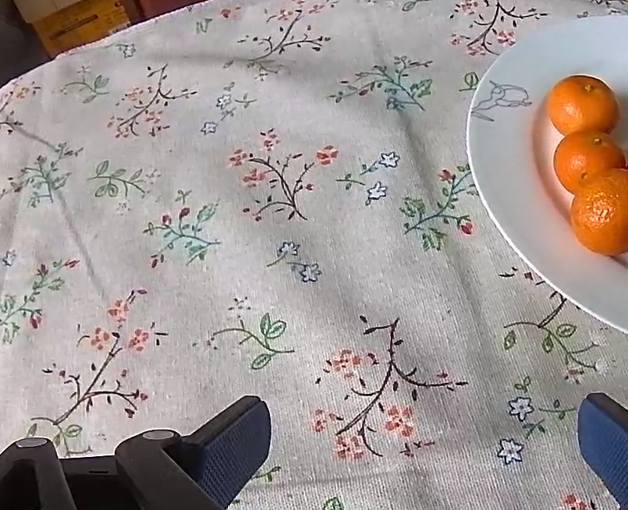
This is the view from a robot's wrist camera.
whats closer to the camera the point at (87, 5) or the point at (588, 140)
the point at (588, 140)
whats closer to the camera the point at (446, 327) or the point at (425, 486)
the point at (425, 486)
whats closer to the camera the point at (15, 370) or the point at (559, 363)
the point at (559, 363)
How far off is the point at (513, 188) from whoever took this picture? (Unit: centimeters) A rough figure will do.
22 cm
